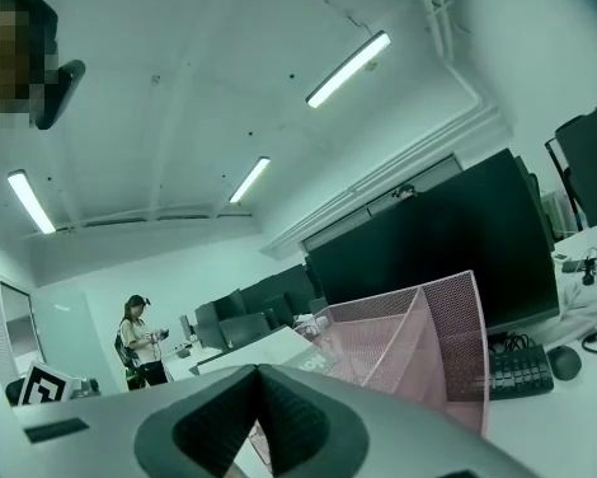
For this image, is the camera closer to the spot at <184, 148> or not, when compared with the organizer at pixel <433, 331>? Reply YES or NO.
NO
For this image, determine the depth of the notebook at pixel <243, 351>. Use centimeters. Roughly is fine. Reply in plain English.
In this image, the depth of the notebook at pixel <243, 351> is roughly 30 cm.
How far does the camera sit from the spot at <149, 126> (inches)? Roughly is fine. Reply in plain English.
Looking through the camera, the spot at <149, 126> is about 68 in away.
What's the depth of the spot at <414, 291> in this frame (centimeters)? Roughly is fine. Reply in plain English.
The camera sees the spot at <414, 291> at a depth of 33 cm.
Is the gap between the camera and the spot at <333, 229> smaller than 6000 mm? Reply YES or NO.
YES
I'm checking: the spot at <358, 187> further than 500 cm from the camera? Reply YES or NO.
NO
